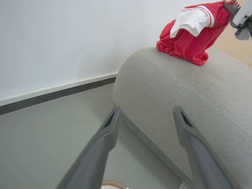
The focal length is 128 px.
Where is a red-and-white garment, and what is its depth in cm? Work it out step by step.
Pixel: (189, 39)
Edges: (178, 14), (217, 37)
Size in the image = sqrt((217 - 178)^2 + (37 - 14)^2) = 45 px
Physical size ≈ 13.8 cm
Distance from the camera = focal length * physical size / size in the image = 128 * 13.8 / 45 = 39.3 cm
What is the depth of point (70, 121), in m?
0.511
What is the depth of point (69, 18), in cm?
41.3
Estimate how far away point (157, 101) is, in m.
0.386
